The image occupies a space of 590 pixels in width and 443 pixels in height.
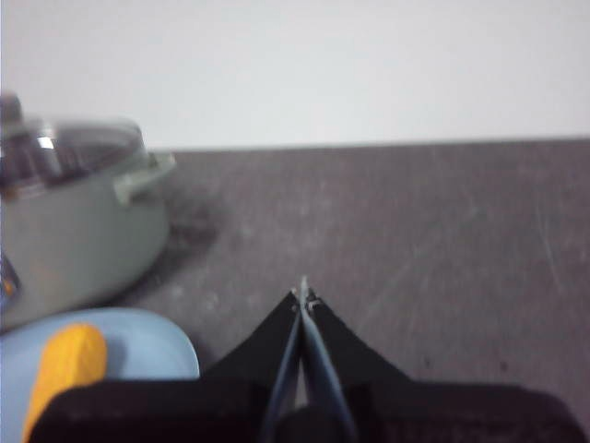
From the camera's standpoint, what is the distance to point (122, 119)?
811 mm

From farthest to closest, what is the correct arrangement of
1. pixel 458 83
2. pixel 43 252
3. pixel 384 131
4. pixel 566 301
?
pixel 384 131, pixel 458 83, pixel 566 301, pixel 43 252

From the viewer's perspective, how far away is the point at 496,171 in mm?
599

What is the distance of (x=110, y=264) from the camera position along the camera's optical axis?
362mm

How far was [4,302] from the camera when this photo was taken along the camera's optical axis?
1.035 ft

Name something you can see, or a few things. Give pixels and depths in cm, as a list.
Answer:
- corn [64, 368]: 27.4 cm
- plate [158, 347]: 32.5 cm

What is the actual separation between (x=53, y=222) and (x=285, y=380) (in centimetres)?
29.3

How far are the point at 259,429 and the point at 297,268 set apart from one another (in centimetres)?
35.9

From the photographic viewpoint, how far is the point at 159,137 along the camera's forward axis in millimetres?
818

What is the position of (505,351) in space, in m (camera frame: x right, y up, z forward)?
(0.149, -0.096, 0.306)

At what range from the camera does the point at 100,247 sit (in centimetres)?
35.1

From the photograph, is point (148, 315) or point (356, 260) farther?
point (356, 260)

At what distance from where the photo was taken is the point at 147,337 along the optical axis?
333 millimetres

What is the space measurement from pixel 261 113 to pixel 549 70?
48.3cm

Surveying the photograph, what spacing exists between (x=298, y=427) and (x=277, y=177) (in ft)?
1.898

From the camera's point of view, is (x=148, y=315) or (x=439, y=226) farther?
(x=439, y=226)

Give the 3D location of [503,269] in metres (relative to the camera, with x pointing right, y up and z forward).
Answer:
(0.189, -0.047, 0.392)

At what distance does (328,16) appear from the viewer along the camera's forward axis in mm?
677
